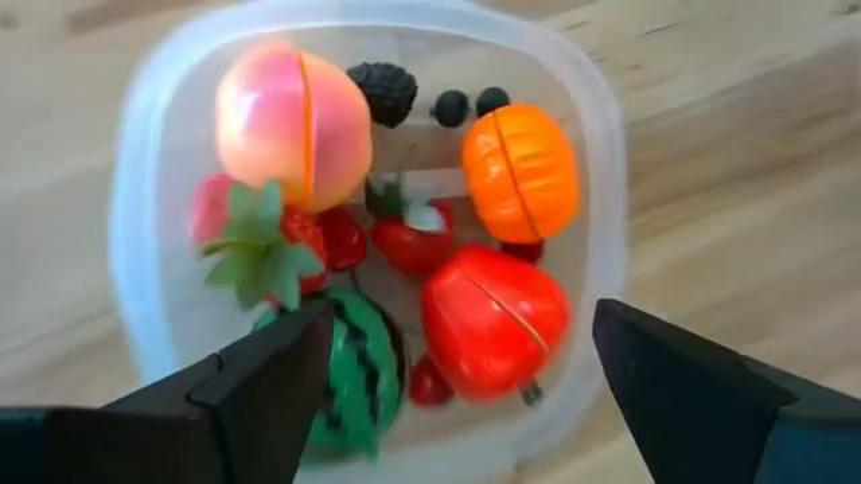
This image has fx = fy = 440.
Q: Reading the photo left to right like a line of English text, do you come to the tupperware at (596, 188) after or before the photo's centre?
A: after
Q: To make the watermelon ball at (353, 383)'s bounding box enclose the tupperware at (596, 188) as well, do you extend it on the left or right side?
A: right
